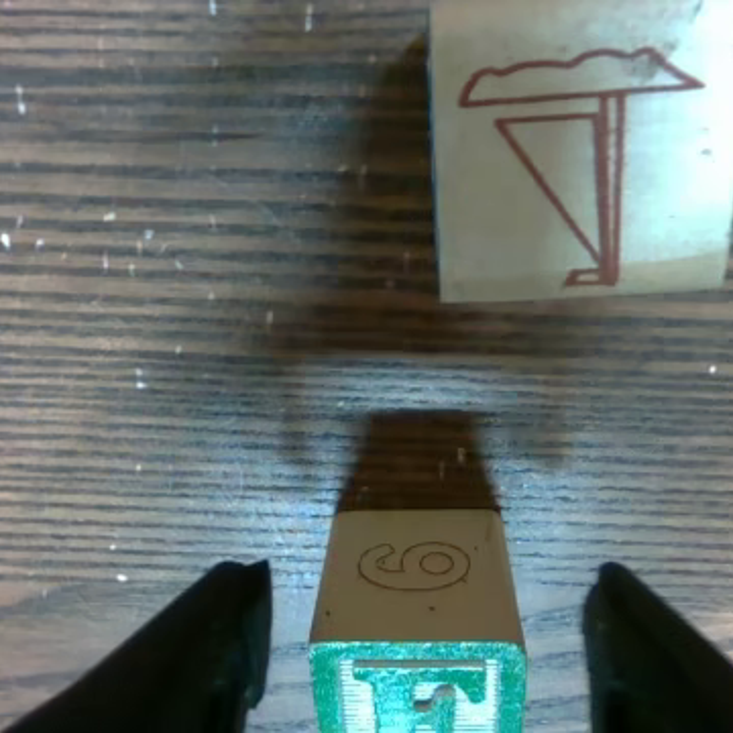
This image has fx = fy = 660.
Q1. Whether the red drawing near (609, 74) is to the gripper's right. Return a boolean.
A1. True

